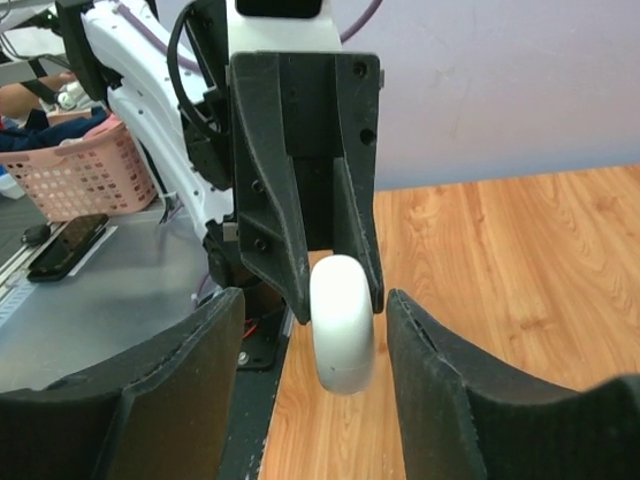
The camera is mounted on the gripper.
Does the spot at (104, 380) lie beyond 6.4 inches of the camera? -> No
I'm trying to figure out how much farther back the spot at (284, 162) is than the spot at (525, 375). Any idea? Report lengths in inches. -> 4.5 inches
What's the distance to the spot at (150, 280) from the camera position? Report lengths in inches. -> 27.7 inches
